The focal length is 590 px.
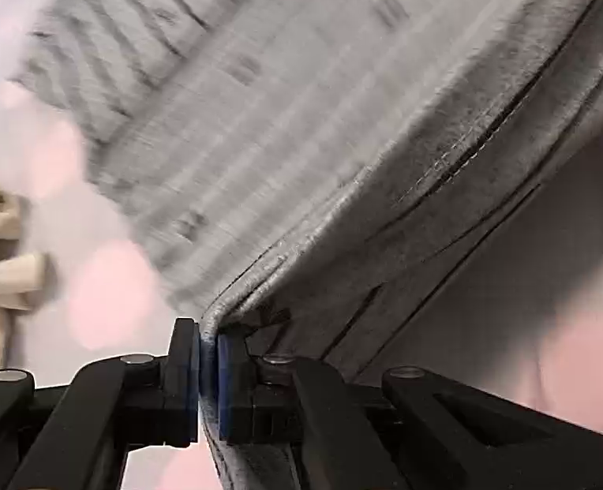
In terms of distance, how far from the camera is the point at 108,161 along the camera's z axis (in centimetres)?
37.5

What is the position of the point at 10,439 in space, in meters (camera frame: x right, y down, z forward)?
(-0.043, 0.030, 0.078)

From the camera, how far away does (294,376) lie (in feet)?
0.34

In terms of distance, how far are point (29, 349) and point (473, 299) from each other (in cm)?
30.9

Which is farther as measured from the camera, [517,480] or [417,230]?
[417,230]

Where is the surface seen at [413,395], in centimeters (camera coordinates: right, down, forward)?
(1.9, 2.5, 9.4)

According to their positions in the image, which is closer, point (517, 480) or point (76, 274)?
point (517, 480)

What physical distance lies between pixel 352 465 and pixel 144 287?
0.951 ft

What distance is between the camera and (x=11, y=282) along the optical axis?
36.1 centimetres

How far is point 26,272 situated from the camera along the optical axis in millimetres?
366

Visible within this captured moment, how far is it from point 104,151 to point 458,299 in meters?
0.26

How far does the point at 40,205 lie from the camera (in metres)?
0.43

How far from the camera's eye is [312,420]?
0.09 meters

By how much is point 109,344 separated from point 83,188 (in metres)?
0.13

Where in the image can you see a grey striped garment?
(366, 46)

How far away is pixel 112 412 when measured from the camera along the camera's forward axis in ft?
0.28

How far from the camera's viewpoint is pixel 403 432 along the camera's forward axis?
0.09 metres
